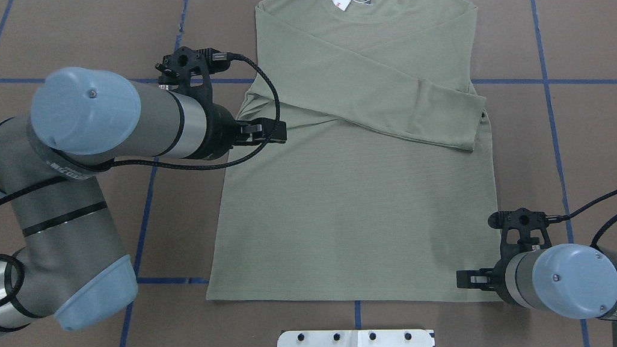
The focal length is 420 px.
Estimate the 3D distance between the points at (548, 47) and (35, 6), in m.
1.154
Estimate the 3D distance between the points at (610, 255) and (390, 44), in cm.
60.2
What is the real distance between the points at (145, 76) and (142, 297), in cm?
44.7
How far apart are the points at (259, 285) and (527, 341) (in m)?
0.477
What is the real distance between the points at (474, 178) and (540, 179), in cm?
12.9
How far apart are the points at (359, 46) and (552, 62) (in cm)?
42.5
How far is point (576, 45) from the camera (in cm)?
93.6
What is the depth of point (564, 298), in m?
0.438
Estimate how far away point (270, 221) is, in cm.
79.2
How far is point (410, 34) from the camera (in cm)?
93.7
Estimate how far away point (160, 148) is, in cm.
43.7
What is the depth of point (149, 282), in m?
0.754
